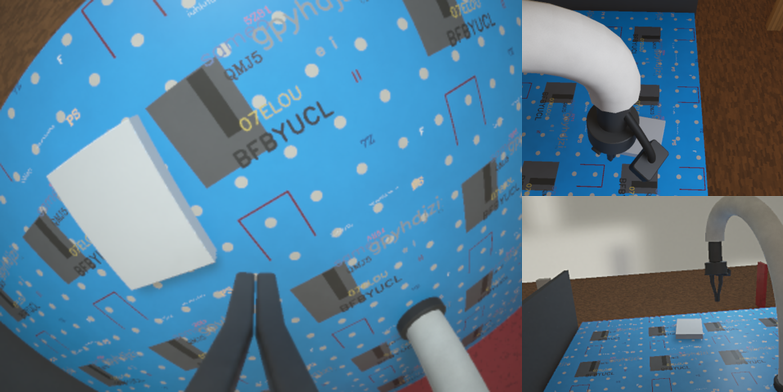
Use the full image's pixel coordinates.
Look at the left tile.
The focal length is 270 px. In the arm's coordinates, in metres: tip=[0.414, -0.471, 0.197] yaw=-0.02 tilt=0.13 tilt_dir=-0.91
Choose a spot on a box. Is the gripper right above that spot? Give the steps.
Box: pixel (132, 207)
Going straight down, the gripper lands at: (245, 172)
Offset right in the picture ≈ -0.098 m
Offset up in the picture ≈ -0.021 m
Picture right, in the arm's axes = (cos(yaw), sin(yaw)) = (cos(-0.02), sin(-0.02)) = (1.000, -0.020)
Picture up, in the arm's axes = (-sin(yaw), cos(yaw)) = (0.020, 1.000)
Move = offset right · picture right + offset up · picture up = -0.098 · (1.000, -0.020) + (-0.021) · (0.020, 1.000) = (-0.098, -0.019) m
Goal = tip + move = (0.414, -0.471) + (-0.098, -0.019) = (0.316, -0.490) m
Length of the move = √((-0.098)² + (-0.019)²) = 0.100 m
Lined up (within 0.02 m)? 0.100 ≥ 0.02, so no
